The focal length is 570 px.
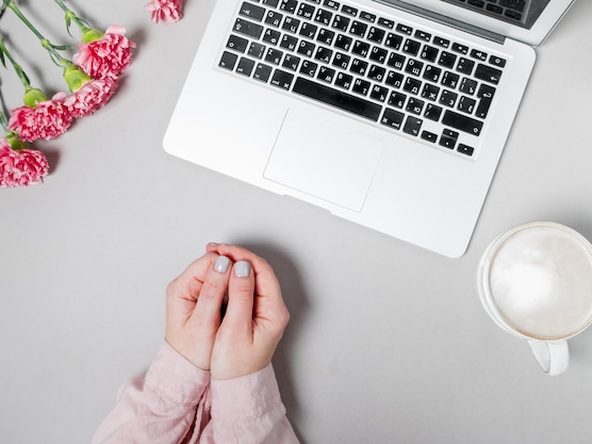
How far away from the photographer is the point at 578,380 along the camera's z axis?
2.15 ft

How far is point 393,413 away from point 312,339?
13cm

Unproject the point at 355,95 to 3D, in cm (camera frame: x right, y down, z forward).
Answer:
(7, -14, 64)

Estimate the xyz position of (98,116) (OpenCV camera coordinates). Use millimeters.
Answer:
(-241, -129, 688)

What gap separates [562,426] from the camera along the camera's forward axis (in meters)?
0.66

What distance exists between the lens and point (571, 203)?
0.66 meters

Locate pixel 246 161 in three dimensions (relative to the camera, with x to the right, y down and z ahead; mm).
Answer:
(-57, -70, 650)

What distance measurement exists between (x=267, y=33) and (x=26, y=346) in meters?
0.47

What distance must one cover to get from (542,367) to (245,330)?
328 mm

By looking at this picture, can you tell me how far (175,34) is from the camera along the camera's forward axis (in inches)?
27.2

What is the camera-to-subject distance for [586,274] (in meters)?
0.60

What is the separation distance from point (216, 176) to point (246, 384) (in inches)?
9.7

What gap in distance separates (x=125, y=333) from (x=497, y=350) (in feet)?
1.44

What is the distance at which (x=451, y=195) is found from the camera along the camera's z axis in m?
0.64

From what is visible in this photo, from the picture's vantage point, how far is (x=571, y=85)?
0.67m

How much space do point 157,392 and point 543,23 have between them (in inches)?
23.3

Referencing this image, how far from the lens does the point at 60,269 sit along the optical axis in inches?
26.8

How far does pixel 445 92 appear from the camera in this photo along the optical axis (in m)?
0.64
